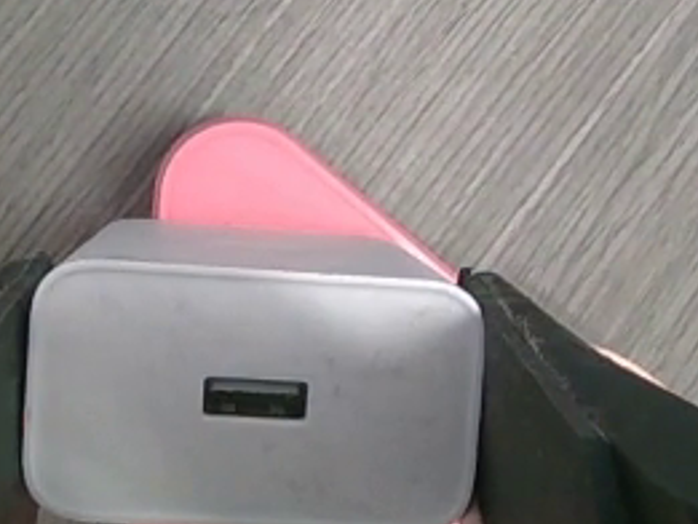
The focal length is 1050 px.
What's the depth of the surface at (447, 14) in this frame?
21.8 cm
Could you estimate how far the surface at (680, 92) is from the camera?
23.7 cm
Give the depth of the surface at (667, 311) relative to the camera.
24.3 cm
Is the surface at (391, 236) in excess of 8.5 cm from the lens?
yes
